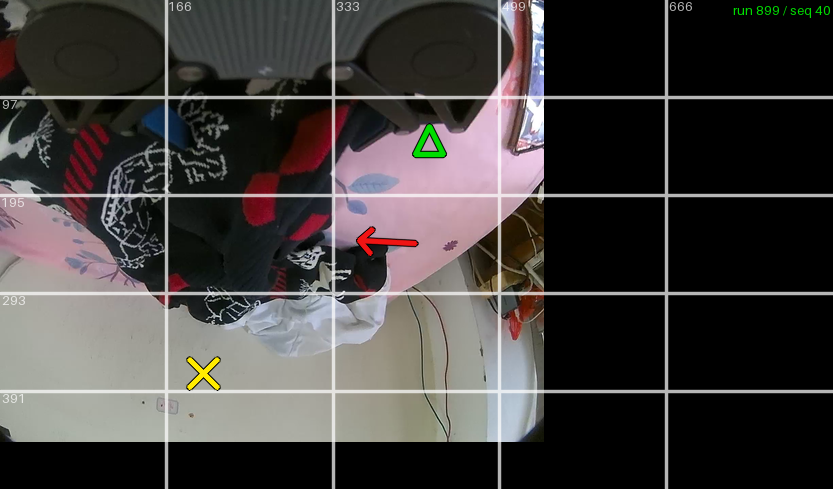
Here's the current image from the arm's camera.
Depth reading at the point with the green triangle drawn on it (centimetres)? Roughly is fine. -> ~16cm.
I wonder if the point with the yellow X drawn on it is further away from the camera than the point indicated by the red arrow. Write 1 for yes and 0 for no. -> 1
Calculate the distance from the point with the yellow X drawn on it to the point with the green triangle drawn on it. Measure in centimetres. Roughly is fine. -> ~44cm.
